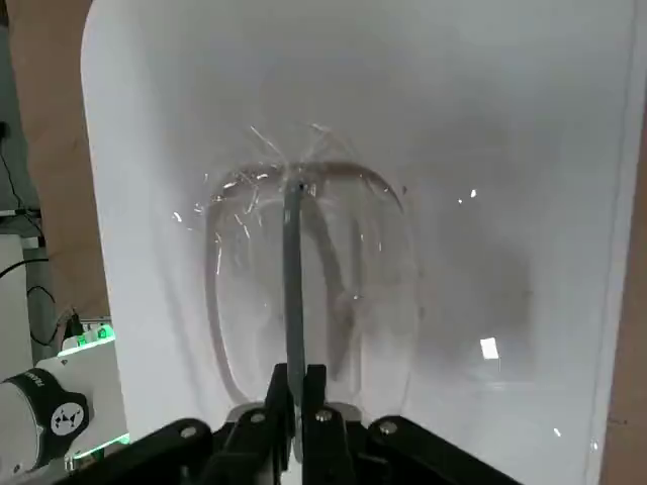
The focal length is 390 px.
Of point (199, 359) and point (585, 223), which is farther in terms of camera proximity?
point (199, 359)

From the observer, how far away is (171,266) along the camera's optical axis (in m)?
0.206

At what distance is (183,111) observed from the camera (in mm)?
187

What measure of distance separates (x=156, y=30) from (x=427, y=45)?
0.122m

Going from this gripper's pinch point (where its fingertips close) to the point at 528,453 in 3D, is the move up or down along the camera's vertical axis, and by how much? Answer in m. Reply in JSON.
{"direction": "down", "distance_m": 0.050}

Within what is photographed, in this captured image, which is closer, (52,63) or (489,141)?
(489,141)

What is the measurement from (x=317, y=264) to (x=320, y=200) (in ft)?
0.100

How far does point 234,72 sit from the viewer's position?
18.0cm

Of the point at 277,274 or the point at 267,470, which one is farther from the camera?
the point at 277,274

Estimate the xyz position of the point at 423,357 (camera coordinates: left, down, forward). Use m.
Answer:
(-0.049, 0.056, 0.194)

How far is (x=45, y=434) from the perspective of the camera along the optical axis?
18.02 inches

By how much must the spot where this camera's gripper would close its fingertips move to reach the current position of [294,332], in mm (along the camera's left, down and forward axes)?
(4, -18, 7)

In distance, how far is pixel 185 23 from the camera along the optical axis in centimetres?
17.6

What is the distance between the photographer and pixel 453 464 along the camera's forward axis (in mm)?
87

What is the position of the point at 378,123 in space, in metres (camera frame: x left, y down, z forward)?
(-0.024, -0.055, 0.178)

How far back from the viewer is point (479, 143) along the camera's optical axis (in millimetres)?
174

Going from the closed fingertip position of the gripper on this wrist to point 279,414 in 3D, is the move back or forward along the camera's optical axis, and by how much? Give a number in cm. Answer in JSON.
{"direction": "back", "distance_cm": 4.0}

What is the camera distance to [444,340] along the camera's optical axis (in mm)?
193

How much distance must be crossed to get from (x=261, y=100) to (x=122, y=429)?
0.546 meters

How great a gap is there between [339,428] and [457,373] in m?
0.112

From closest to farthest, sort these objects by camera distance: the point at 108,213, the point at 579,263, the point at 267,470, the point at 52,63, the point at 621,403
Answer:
1. the point at 267,470
2. the point at 579,263
3. the point at 108,213
4. the point at 621,403
5. the point at 52,63

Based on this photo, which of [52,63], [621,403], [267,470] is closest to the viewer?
[267,470]

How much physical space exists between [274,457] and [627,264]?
16.9cm

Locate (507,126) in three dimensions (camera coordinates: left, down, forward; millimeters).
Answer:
(-79, -51, 168)

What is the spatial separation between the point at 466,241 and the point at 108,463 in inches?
6.20

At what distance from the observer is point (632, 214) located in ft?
0.537

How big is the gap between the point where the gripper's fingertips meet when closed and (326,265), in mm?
56
